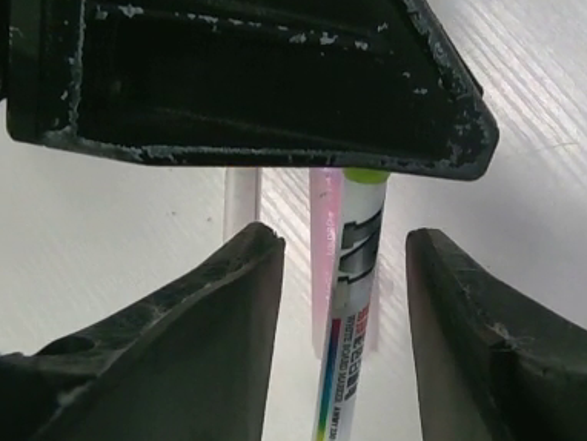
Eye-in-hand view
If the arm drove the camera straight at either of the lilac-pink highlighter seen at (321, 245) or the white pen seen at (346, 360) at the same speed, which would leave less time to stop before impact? the white pen
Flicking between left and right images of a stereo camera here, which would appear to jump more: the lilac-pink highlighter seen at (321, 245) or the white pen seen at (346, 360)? the white pen
